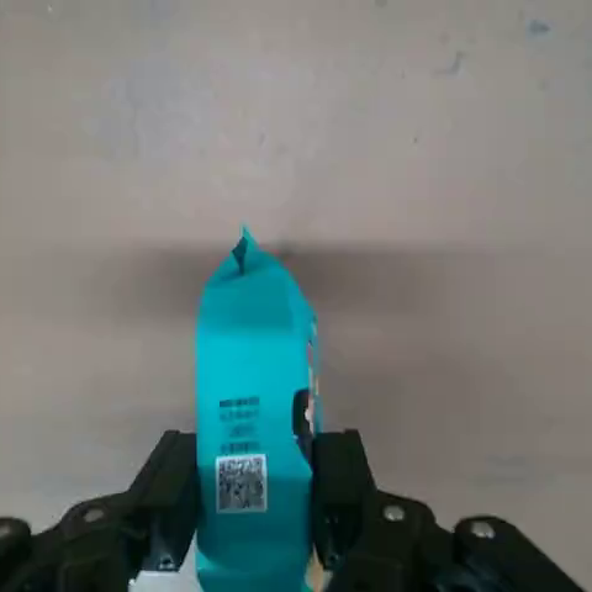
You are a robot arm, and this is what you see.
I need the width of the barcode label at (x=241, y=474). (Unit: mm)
Just about 12 millimetres.
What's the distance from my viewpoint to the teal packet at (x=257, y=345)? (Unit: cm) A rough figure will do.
Roughly 12 centimetres.
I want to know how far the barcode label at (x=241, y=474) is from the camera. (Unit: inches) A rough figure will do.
The camera is 5 inches from the barcode label at (x=241, y=474).
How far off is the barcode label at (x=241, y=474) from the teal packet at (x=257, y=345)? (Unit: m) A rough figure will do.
Roughly 0.03 metres in a straight line.
